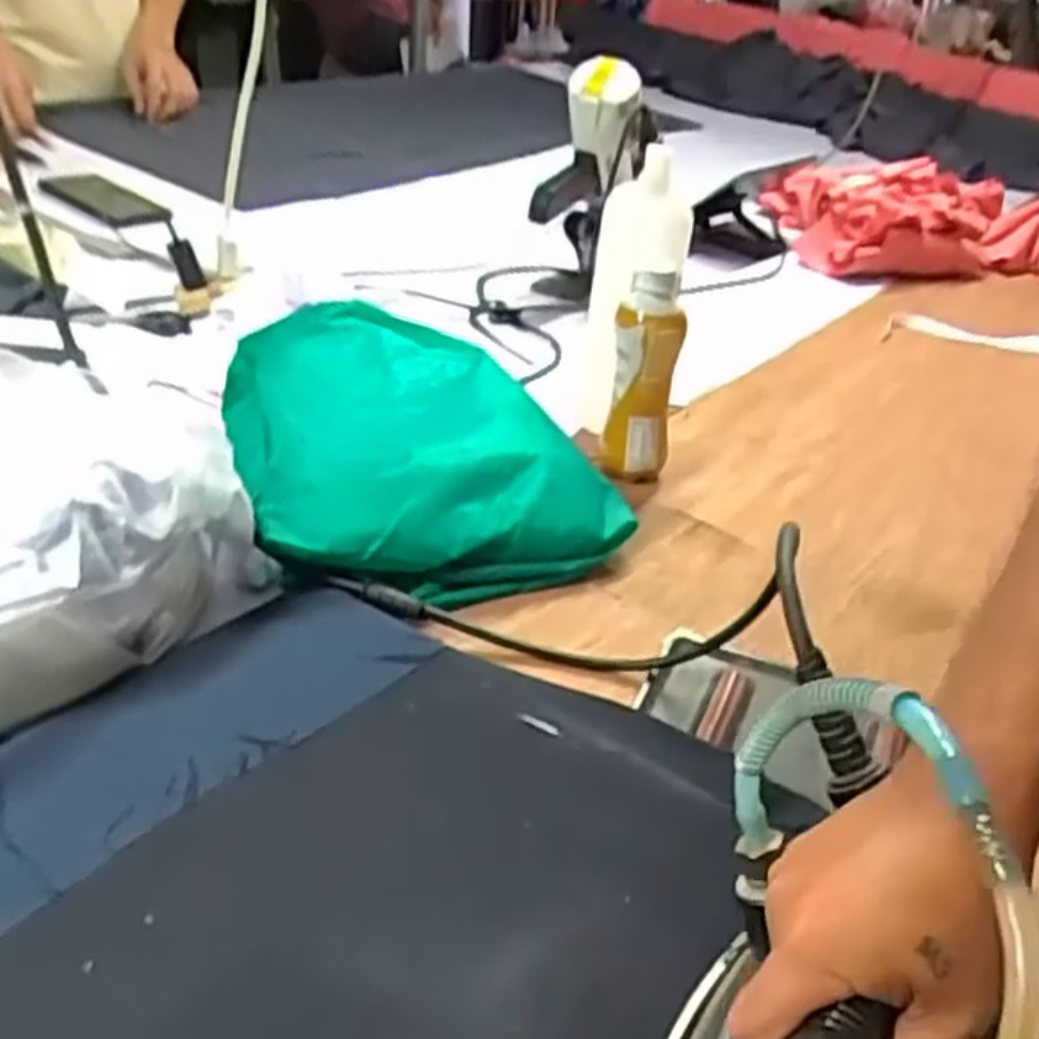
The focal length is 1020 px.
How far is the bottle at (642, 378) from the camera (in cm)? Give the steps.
Opposite edges: (657, 271), (630, 483)
Actual size ≈ 18.1 cm
Size in pixels = √((657 − 630)² + (483 − 271)²) = 214 px
Distance = focal length × actual size ÷ size in pixels = 1020 × 18.1 ÷ 214 = 86.3 cm
